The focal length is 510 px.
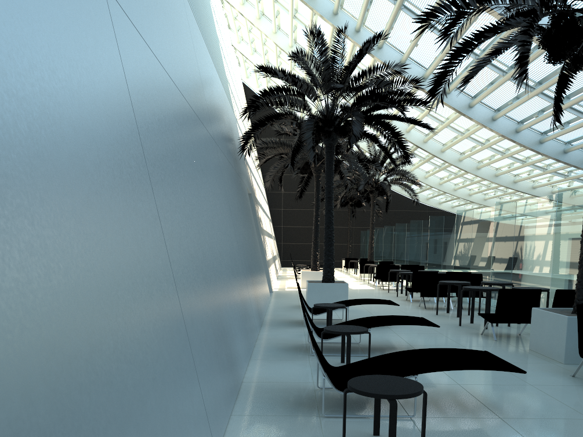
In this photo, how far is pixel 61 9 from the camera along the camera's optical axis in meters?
2.61

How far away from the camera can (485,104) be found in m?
19.2

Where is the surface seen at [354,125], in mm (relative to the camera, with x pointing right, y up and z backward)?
(1354, 1946, -11412)

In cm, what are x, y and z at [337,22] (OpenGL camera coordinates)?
(161, 667, -1919)

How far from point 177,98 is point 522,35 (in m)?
3.98

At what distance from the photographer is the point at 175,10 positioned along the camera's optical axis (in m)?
7.31

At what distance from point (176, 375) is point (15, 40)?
1.86m

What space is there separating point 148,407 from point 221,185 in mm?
5905

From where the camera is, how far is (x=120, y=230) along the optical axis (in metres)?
2.61

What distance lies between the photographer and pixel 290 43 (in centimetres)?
2496

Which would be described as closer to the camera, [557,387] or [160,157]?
[160,157]

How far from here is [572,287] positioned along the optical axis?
944cm

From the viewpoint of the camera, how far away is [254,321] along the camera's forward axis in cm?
844

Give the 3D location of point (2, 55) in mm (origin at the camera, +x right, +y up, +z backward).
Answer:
(-987, 544, -1857)

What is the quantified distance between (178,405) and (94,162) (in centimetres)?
140

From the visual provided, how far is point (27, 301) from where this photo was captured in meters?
1.54

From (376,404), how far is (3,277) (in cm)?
316

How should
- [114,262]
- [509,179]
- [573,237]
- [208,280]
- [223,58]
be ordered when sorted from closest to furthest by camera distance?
1. [114,262]
2. [208,280]
3. [573,237]
4. [223,58]
5. [509,179]

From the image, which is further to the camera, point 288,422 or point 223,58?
point 223,58

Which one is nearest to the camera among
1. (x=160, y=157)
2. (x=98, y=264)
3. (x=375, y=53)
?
(x=98, y=264)

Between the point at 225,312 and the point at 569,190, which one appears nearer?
the point at 225,312

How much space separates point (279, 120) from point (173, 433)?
1064 centimetres

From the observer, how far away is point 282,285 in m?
19.8
